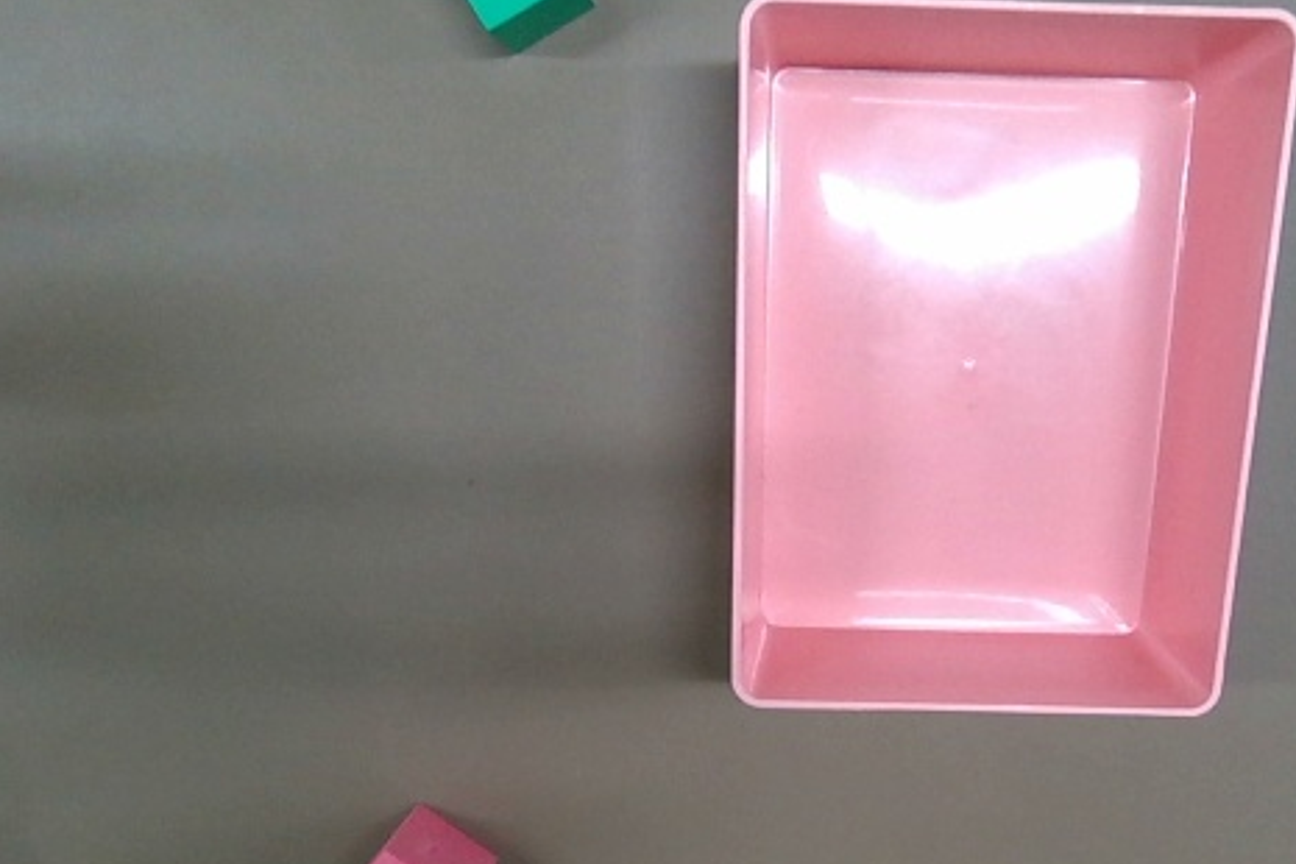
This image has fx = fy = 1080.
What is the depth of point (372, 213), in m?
0.566
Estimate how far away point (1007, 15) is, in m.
0.459
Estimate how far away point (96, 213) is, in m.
0.564
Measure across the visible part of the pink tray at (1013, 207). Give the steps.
True size ≈ 32.4 cm
Edges: (1007, 707), (1022, 2)
Size in the image = √((1022 - 1007)² + (707 - 2)²) = 705 px
